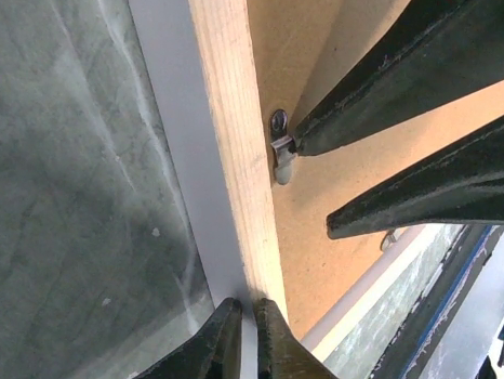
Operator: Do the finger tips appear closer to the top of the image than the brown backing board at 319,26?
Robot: No.
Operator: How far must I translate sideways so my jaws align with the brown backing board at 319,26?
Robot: Maybe 21 mm right.
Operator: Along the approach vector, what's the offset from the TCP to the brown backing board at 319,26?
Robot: 60 mm in the pointing direction.
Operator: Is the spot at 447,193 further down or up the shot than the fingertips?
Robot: The spot at 447,193 is further up in the shot.
